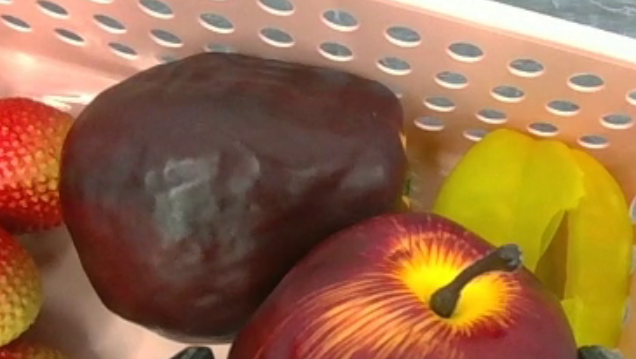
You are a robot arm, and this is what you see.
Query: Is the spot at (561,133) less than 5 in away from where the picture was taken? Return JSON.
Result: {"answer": false}
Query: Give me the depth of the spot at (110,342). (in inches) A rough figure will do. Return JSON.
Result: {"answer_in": 9}
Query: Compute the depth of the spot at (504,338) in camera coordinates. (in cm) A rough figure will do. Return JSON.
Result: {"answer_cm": 12}
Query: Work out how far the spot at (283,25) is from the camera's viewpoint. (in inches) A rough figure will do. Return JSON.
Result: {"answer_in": 7}
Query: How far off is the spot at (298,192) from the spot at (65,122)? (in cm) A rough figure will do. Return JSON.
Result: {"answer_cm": 7}
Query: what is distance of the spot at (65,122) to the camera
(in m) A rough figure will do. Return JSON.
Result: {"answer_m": 0.21}
